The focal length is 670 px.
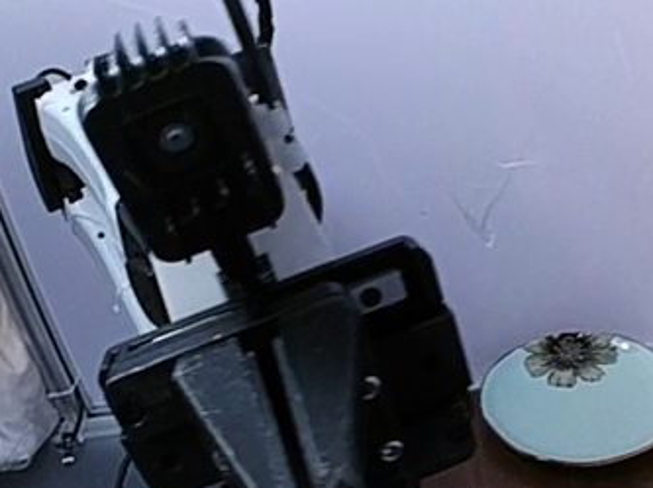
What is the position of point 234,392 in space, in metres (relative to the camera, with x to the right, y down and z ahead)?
(-0.021, 0.034, 0.150)

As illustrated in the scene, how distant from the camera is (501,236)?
67.5 cm

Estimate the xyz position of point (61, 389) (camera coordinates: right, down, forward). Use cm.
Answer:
(-31.2, 16.6, 72.9)

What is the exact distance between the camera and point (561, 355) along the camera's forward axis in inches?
25.89

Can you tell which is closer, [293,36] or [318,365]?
[318,365]

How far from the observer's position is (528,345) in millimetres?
681

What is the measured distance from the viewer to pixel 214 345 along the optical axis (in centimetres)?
16.4

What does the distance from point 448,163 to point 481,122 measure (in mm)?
53

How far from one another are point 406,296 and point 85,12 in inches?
20.54

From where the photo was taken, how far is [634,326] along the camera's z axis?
28.02 inches

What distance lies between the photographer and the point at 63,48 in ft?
1.94

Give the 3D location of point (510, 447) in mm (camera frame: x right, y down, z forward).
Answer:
(169, 186, 574)

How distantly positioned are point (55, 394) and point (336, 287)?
25.97 inches

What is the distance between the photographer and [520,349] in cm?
67.5

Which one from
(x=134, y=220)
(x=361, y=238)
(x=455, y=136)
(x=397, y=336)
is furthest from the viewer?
(x=361, y=238)

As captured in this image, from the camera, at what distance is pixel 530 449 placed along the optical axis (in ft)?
1.77

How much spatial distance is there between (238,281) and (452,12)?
48.5 cm

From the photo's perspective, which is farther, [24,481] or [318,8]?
[24,481]

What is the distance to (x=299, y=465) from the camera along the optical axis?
0.14 m

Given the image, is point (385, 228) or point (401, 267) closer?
point (401, 267)

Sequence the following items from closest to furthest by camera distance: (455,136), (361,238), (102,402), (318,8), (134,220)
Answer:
(134,220) < (318,8) < (455,136) < (361,238) < (102,402)

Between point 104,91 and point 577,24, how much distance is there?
0.57m

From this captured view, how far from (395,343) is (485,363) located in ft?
1.89
